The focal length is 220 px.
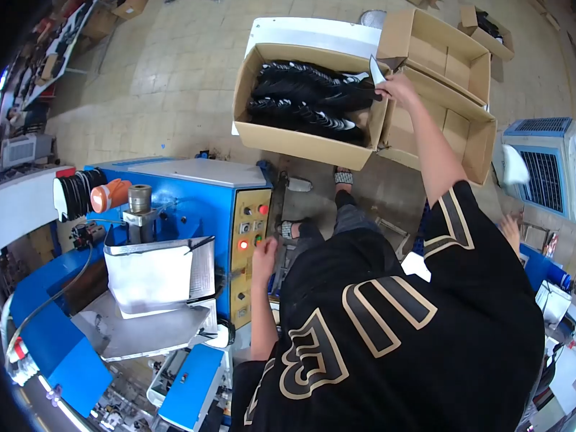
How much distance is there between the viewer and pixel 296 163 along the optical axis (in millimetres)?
1464

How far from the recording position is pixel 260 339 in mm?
469

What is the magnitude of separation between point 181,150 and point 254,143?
142.2cm

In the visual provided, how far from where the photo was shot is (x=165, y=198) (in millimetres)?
830

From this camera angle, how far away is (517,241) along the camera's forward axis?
0.472 m

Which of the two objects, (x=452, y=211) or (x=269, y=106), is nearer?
(x=452, y=211)

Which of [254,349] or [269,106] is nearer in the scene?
[254,349]

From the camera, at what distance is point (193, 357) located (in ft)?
3.817

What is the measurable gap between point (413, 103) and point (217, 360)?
5.374 feet

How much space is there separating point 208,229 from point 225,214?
9.4 cm

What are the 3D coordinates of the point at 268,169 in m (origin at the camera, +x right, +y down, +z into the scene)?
(-0.146, -0.339, 1.586)

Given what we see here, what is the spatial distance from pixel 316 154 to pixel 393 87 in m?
0.336

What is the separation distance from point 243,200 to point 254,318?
18.40 inches

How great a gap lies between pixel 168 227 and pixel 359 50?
1.051m

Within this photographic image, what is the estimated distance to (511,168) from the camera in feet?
1.518

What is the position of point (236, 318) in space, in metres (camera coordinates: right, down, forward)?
(-0.265, 0.503, 0.993)

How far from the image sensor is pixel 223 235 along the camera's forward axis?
2.674 feet

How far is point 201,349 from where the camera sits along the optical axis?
121.3cm

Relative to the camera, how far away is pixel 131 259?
1.630ft

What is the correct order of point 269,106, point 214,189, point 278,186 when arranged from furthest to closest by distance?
point 278,186
point 214,189
point 269,106

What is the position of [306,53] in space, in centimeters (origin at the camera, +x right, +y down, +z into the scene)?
(5.0, -57.7, 62.8)

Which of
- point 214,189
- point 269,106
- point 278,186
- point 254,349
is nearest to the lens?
point 254,349
